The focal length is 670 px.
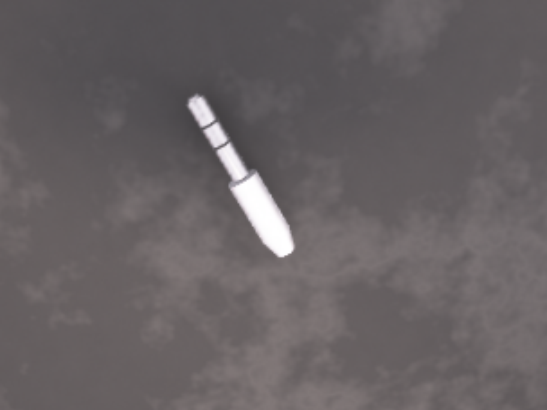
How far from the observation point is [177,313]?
0.24m

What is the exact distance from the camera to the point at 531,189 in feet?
0.73

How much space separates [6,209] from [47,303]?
0.121 feet

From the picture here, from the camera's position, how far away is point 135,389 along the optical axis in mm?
251

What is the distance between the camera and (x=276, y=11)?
20.1 cm

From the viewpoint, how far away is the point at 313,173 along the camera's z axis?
0.22 m

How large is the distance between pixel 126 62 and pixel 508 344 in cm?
16.7

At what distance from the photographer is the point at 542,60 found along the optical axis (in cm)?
20.8

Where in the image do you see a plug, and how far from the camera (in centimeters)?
[243,180], 21.2 centimeters

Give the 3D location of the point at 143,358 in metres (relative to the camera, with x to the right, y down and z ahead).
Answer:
(-0.048, 0.057, 0.246)

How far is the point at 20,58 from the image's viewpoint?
20.5 cm

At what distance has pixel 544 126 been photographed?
0.21 metres

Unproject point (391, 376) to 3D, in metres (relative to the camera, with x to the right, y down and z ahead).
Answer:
(0.044, 0.065, 0.251)
